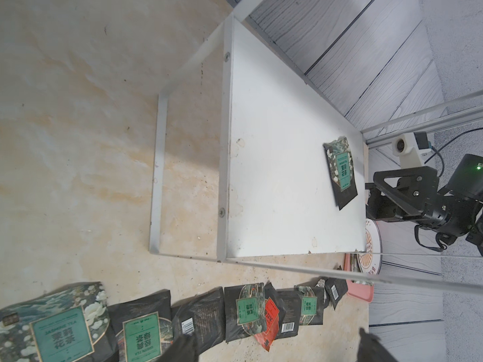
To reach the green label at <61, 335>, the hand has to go left.
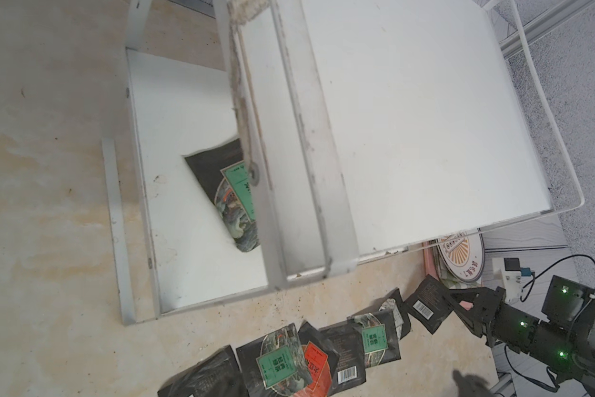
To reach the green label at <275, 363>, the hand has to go left.
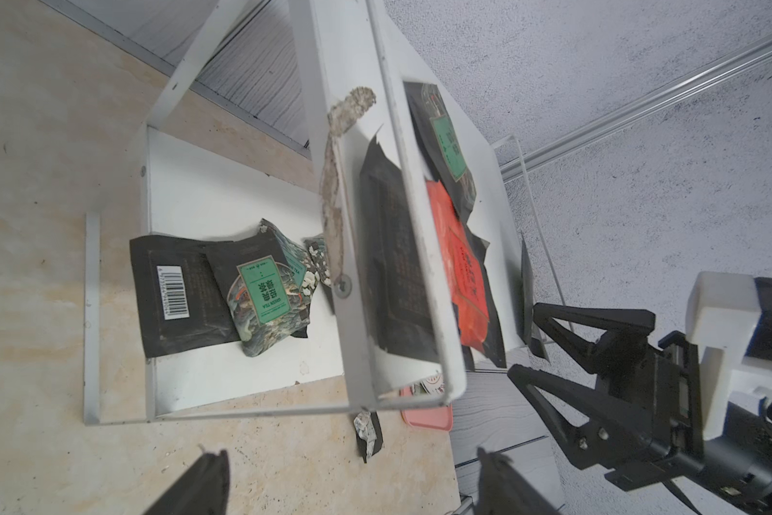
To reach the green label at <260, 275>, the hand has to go left.
